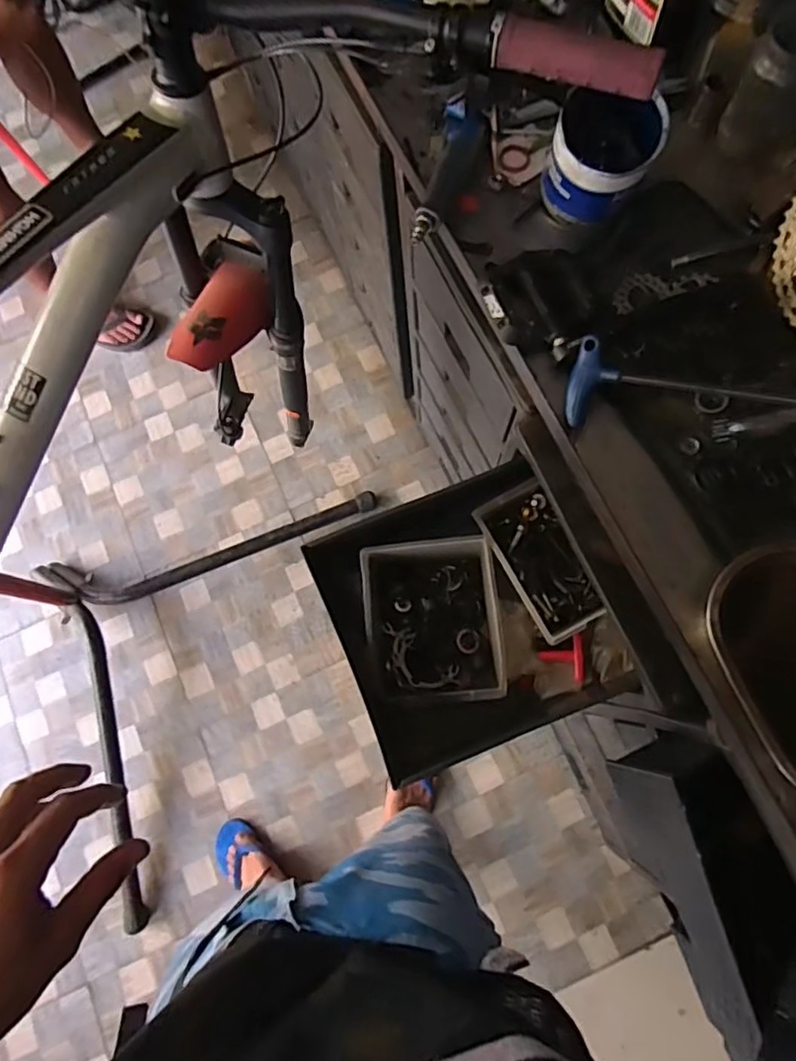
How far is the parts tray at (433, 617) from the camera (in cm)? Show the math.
Opposite edges: (433, 539), (433, 700)
Real size ≈ 21.1 cm
Size in pixels = 700 - 539 = 161 px
Focal length ≈ 580 px
Depth = focal length · real size / size in pixels = 580 · 21.1 / 161 = 76.0 cm
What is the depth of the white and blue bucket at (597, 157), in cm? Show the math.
Opposite edges: (592, 91), (592, 225)
Real size ≈ 13.8 cm
Size in pixels = 225 - 91 = 134 px
Depth = focal length · real size / size in pixels = 580 · 13.8 / 134 = 59.7 cm
